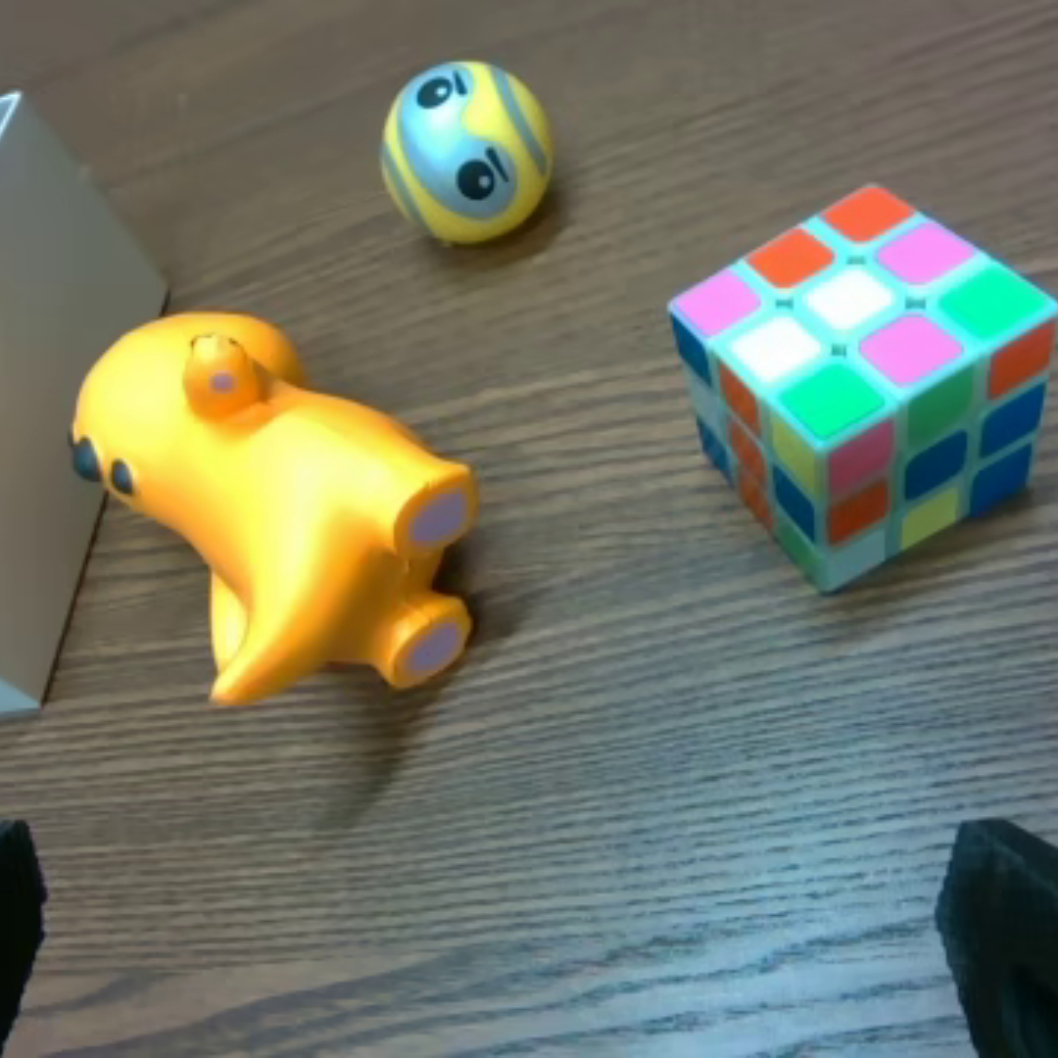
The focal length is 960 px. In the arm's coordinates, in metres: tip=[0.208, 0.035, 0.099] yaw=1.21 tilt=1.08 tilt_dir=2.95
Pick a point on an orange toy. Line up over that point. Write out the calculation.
Orange toy: pixel (298, 486)
Where the gripper would land: (656, 1033)
Offset right in the image ≈ -0.061 m
Offset up in the image ≈ 0.105 m
Image right, in the arm's axes = (cos(yaw), sin(yaw)) = (cos(1.21), sin(1.21)) = (0.353, 0.936)
Image up, in the arm's axes = (-sin(yaw), cos(yaw)) = (-0.936, 0.353)
Move = offset right × image right + offset up × image up = -0.061 × (0.353, 0.936) + 0.105 × (-0.936, 0.353) = (-0.120, -0.020) m
Goal = tip + move = (0.208, 0.035) + (-0.120, -0.020) = (0.088, 0.015) m
Distance to move = √((-0.120)² + (-0.020)²) = 0.122 m
Already lined up (within 0.02 m)? 0.122 ≥ 0.02, so no
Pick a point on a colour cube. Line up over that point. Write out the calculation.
Colour cube: pixel (868, 336)
Where the gripper would land: (656, 1033)
Offset right in the image ≈ 0.063 m
Offset up in the image ≈ 0.114 m
Image right, in the arm's axes = (cos(yaw), sin(yaw)) = (cos(1.21), sin(1.21)) = (0.353, 0.936)
Image up, in the arm's axes = (-sin(yaw), cos(yaw)) = (-0.936, 0.353)
Move = offset right × image right + offset up × image up = 0.063 × (0.353, 0.936) + 0.114 × (-0.936, 0.353) = (-0.084, 0.099) m
Goal = tip + move = (0.208, 0.035) + (-0.084, 0.099) = (0.124, 0.134) m
Distance to move = √((-0.084)² + 0.099²) = 0.130 m
Already lined up (within 0.02 m)? 0.130 ≥ 0.02, so no
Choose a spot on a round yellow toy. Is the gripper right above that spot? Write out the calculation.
Round yellow toy: pixel (468, 160)
Where the gripper would land: (656, 1033)
Offset right in the image ≈ -0.028 m
Offset up in the image ≈ 0.242 m
Image right, in the arm's axes = (cos(yaw), sin(yaw)) = (cos(1.21), sin(1.21)) = (0.353, 0.936)
Image up, in the arm's axes = (-sin(yaw), cos(yaw)) = (-0.936, 0.353)
Move = offset right × image right + offset up × image up = -0.028 × (0.353, 0.936) + 0.242 × (-0.936, 0.353) = (-0.236, 0.059) m
Goal = tip + move = (0.208, 0.035) + (-0.236, 0.059) = (-0.028, 0.094) m
Distance to move = √((-0.236)² + 0.059²) = 0.243 m
Lined up (within 0.02 m)? 0.243 ≥ 0.02, so no
